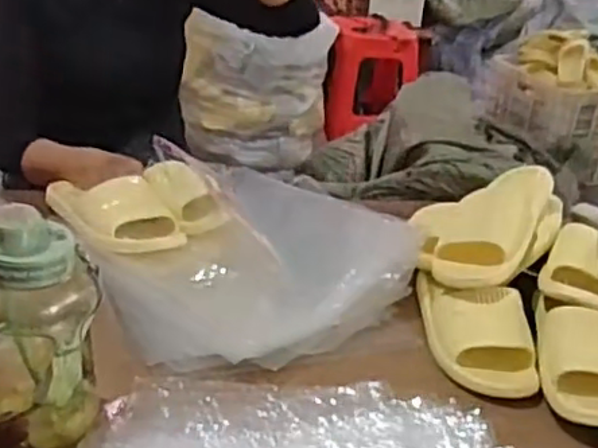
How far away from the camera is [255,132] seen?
272.6 cm

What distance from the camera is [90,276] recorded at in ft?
2.239

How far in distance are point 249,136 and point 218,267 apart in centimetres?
184.8

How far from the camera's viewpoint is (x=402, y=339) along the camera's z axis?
35.11 inches

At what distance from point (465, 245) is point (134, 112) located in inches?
24.52

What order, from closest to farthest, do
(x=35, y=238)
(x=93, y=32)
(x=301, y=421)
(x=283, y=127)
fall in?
(x=35, y=238) → (x=301, y=421) → (x=93, y=32) → (x=283, y=127)

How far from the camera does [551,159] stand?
2828mm

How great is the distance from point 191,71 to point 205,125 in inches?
7.41

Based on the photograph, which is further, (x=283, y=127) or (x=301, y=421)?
(x=283, y=127)

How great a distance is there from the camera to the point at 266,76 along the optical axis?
2.663 metres

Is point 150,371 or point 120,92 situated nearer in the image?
point 150,371

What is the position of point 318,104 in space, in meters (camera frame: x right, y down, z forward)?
(0.070, -0.427, 2.814)

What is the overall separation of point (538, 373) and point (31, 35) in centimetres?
85.9

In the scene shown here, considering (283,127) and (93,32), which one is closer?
(93,32)

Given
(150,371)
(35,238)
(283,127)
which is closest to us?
(35,238)

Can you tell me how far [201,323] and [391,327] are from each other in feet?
0.723

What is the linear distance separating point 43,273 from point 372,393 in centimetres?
33.3

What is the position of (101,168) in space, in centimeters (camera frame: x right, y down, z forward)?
(-26.3, -7.3, 105.6)

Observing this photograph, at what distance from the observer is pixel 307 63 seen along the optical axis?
275.3cm

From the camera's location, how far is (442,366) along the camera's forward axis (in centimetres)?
84.7

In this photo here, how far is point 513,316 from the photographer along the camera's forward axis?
874 mm

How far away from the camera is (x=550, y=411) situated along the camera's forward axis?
31.38 inches

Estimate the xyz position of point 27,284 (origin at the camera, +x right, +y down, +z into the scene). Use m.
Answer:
(-0.213, 0.048, 0.620)
